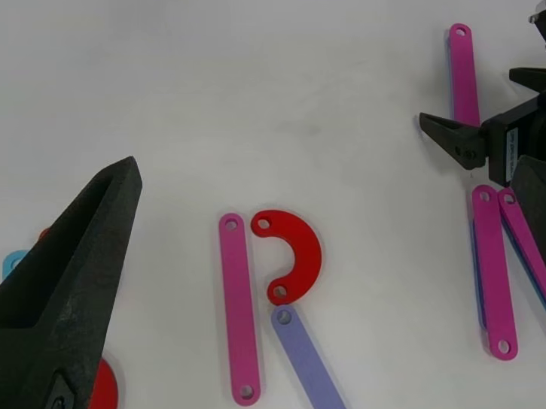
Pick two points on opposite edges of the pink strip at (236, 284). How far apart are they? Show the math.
Actual size: about 12.9 cm
Opposite edges: (231, 213), (247, 405)
Size in pixels = sqrt((247 - 231)^2 + (405 - 213)^2) = 193 px
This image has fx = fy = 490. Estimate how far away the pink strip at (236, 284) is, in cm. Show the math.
Distance from the camera = focal length * actual size / size in pixels = 490 * 12.9 / 193 = 32.8 cm
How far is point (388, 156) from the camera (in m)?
0.394
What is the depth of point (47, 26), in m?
0.407
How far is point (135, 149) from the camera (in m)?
0.371
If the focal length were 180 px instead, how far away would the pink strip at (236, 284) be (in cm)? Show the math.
Distance from the camera = focal length * actual size / size in pixels = 180 * 12.9 / 193 = 12.0 cm
